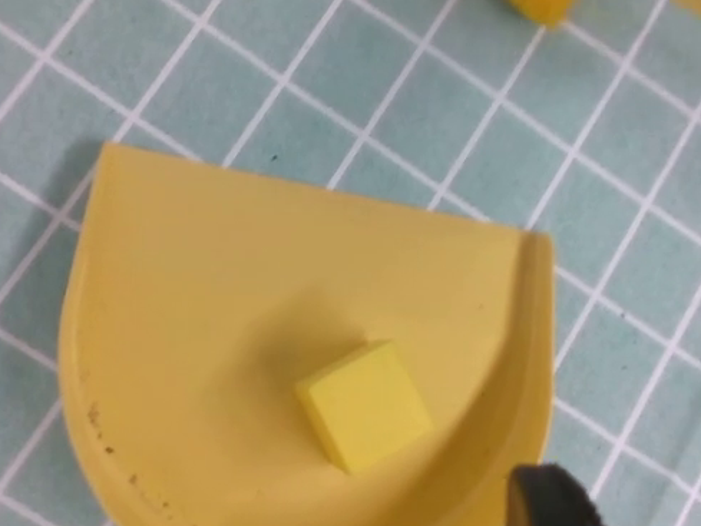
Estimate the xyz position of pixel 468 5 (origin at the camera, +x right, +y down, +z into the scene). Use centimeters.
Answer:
(5.0, -11.0, 38.0)

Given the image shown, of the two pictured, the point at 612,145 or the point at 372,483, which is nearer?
the point at 372,483

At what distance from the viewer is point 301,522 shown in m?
0.33

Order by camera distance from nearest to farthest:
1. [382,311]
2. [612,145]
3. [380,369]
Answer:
[380,369] → [382,311] → [612,145]

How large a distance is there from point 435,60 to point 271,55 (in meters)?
0.07

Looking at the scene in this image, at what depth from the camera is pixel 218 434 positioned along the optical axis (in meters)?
0.32

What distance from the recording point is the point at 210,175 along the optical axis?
1.120 ft

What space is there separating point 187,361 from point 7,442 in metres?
0.07

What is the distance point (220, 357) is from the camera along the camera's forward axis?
32.9cm

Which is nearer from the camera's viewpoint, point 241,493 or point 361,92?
point 241,493

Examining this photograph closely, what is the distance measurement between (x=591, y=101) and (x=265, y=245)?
0.516ft

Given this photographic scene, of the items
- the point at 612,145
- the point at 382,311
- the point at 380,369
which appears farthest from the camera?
the point at 612,145

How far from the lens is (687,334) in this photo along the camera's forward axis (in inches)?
14.77

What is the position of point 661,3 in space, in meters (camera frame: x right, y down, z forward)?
(0.138, -0.115, 0.400)

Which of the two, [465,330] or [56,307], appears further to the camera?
[465,330]

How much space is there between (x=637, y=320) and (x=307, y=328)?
0.465ft

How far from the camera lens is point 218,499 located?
12.57 inches

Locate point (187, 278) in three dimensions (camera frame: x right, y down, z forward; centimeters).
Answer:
(-6.3, 0.6, 33.1)

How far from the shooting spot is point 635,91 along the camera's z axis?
0.39 meters

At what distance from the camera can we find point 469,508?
33.8cm

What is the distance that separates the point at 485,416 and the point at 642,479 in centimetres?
7.4

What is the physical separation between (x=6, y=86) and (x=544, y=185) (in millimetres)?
219

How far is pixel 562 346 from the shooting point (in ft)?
1.19
